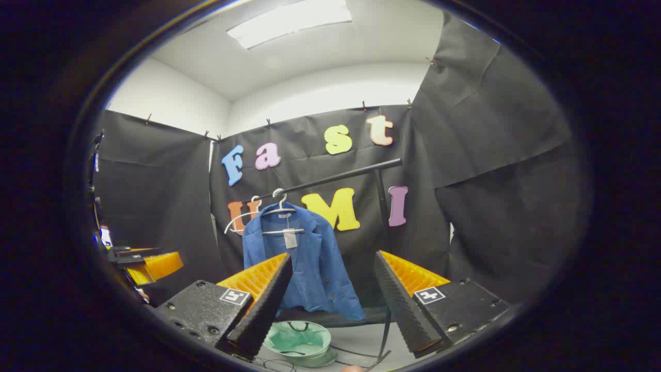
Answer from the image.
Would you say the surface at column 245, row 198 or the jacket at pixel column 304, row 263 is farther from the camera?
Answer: surface at column 245, row 198
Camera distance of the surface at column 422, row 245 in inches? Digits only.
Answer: 41.4
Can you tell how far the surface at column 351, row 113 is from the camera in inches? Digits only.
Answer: 51.0
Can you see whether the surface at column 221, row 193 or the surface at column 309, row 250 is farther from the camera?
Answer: surface at column 221, row 193
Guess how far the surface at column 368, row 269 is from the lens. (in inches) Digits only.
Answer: 41.4
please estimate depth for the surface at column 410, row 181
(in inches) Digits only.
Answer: 44.7
